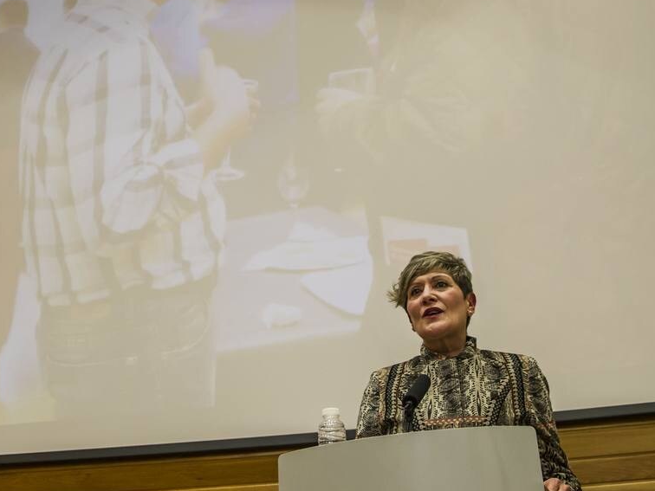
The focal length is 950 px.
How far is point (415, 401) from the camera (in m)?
1.89
